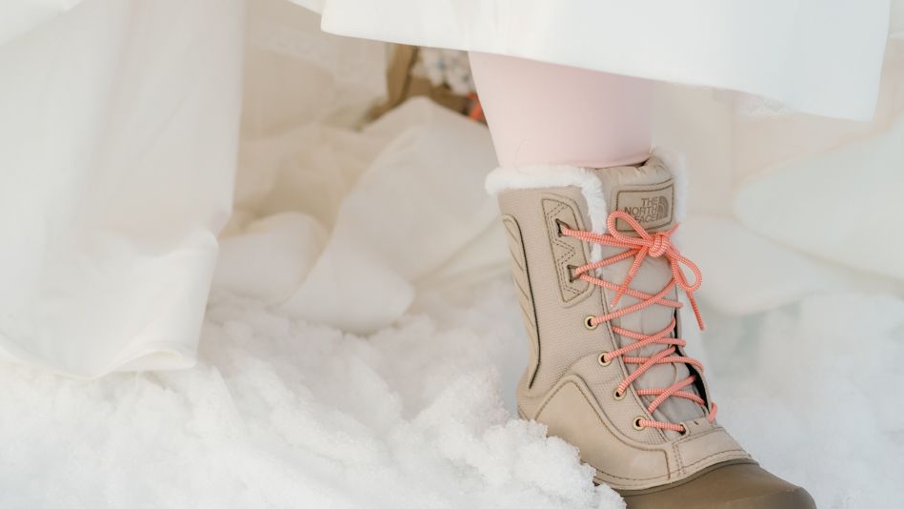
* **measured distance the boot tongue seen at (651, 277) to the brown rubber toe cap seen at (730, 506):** 158 millimetres
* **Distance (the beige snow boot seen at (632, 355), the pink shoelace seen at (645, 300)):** 34 millimetres
